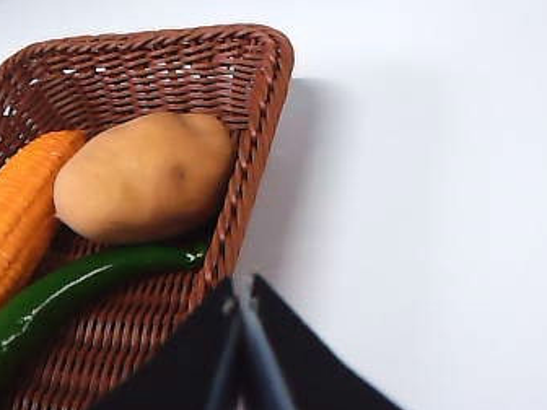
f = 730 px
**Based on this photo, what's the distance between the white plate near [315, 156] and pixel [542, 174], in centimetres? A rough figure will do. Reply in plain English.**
I can't spot any white plate.

